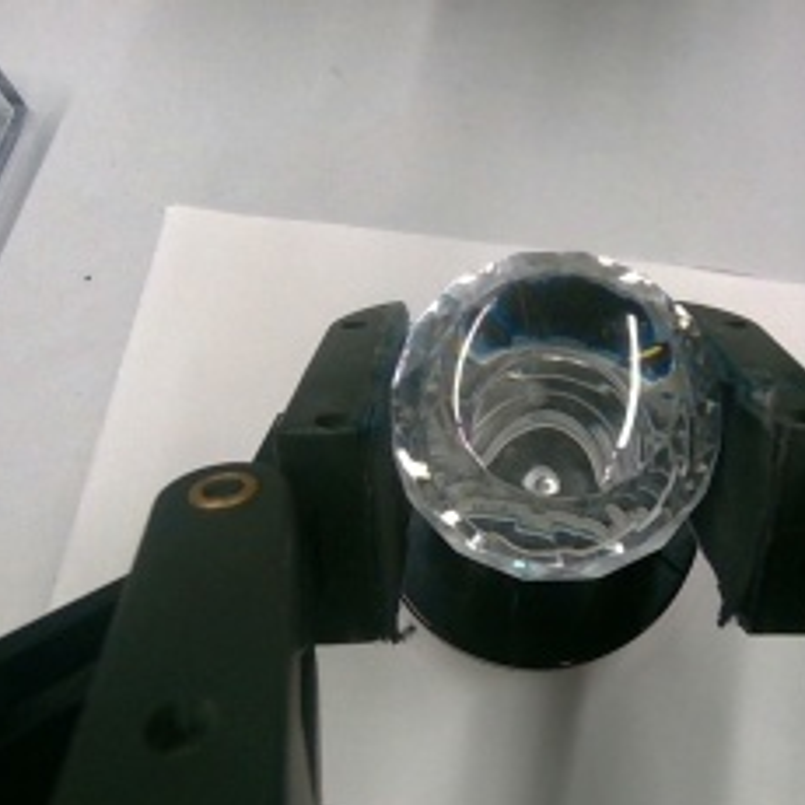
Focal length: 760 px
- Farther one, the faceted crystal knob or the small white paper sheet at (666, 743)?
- the small white paper sheet
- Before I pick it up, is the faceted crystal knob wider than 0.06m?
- no
